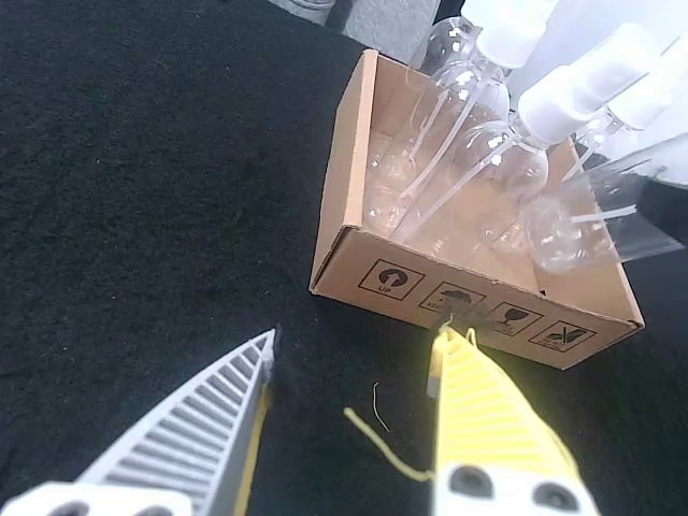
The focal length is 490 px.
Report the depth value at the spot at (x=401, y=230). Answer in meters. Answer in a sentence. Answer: Looking through the camera, the spot at (x=401, y=230) is about 0.281 m away.
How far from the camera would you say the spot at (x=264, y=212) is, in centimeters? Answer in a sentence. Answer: The spot at (x=264, y=212) has a depth from the camera of 25.3 cm.
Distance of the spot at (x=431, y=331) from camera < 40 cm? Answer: yep
